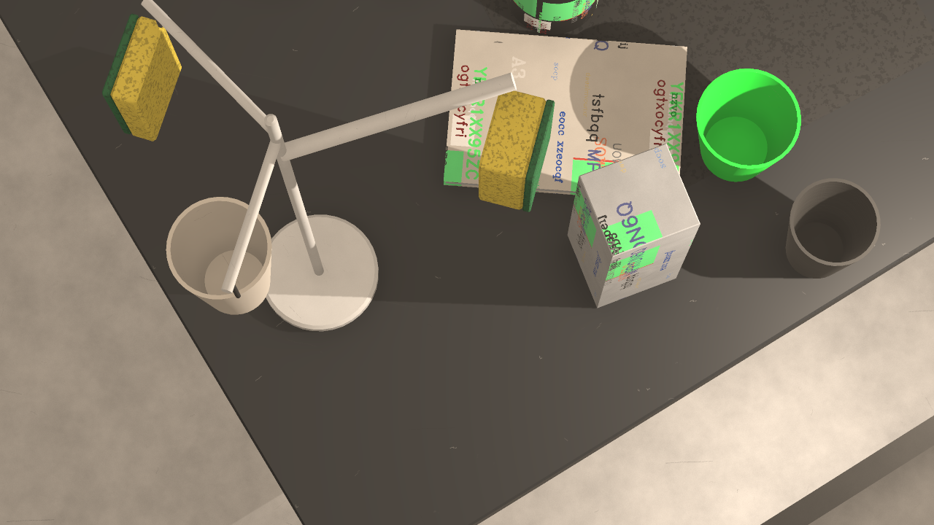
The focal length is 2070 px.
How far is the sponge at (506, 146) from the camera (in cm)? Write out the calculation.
Actual size ≈ 4.3 cm
Opposite edges: (485, 141), (545, 157)
Size in the image = √((545 − 485)² + (157 − 141)²) = 62 px
Depth = focal length × actual size ÷ size in the image = 2070 × 4.3 ÷ 62 = 143.6 cm
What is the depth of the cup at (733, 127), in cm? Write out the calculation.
Actual size ≈ 9.4 cm
Opposite edges: (700, 150), (790, 90)
Size in the image = √((790 − 700)² + (150 − 90)²) = 108 px
Depth = focal length × actual size ÷ size in the image = 2070 × 9.4 ÷ 108 = 180.2 cm
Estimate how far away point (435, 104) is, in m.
1.437
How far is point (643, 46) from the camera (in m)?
1.877
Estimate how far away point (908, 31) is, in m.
1.894
